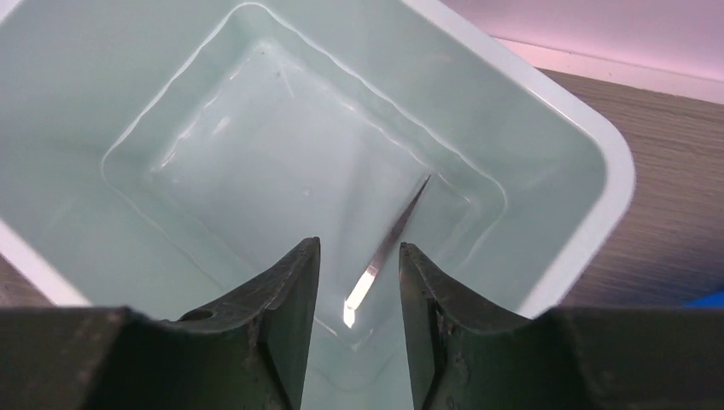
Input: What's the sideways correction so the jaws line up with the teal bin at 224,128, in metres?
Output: 0.116 metres left
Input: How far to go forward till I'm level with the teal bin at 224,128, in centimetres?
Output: 16.8 centimetres
